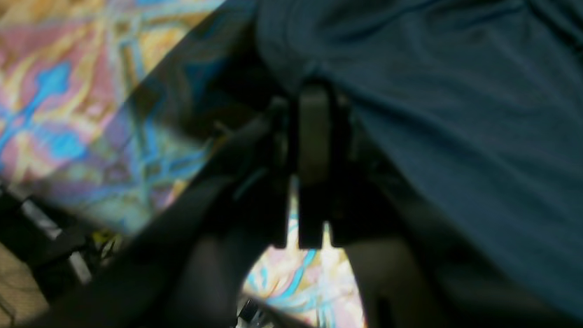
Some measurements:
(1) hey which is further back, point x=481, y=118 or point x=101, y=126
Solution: point x=481, y=118
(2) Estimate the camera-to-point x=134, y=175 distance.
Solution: approx. 19.6 cm
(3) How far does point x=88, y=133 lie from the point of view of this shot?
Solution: approx. 18.7 cm
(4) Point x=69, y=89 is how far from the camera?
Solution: approx. 18.4 cm
